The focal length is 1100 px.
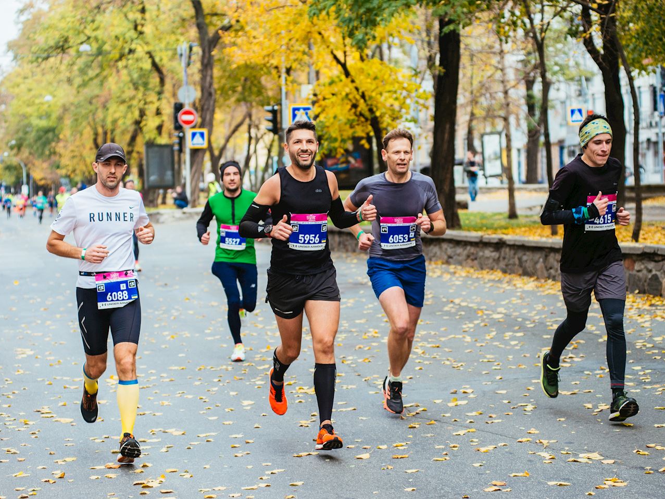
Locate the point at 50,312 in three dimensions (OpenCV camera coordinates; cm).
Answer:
(-383, 86, 1488)

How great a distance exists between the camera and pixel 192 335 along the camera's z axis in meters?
12.3

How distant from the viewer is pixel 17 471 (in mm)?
6282

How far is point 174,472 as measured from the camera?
6129 mm

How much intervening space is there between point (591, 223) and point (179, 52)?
118 ft

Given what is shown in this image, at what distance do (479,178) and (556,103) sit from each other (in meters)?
17.7

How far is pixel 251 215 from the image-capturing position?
6799mm

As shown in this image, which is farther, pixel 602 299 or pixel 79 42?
pixel 79 42

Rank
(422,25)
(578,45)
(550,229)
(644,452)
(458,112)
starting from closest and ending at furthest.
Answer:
(644,452), (550,229), (578,45), (422,25), (458,112)

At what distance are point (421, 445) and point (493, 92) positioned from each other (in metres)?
31.1

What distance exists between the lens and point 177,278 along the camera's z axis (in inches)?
767

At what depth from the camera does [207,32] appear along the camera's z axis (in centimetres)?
3955

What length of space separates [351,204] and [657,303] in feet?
22.8

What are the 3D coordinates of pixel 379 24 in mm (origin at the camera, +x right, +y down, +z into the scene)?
(792, -3805, 18528)

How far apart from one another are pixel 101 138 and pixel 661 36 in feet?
162

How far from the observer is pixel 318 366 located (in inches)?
263

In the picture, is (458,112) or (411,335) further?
(458,112)

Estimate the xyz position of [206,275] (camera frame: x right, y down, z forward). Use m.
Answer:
(-2.26, 0.47, 19.76)

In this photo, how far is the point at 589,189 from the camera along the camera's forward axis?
7.25 meters

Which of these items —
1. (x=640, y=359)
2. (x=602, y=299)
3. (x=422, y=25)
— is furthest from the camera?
(x=422, y=25)

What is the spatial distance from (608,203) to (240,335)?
4.68 meters

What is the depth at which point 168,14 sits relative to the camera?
43092mm

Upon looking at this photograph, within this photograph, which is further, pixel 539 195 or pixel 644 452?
pixel 539 195
